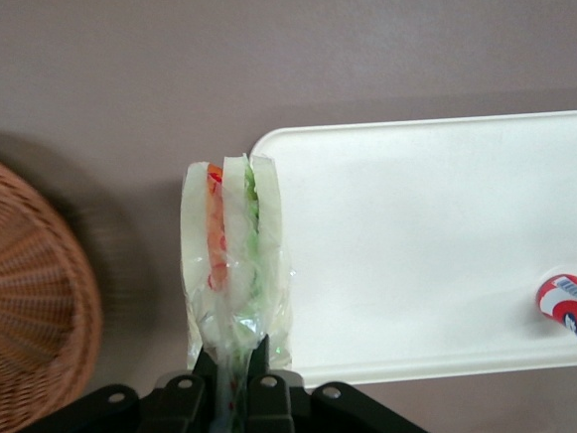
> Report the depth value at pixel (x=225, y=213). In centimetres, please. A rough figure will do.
~16 cm
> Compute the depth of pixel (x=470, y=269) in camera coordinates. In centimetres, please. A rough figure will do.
~39 cm
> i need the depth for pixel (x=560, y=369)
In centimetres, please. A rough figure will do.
~42 cm
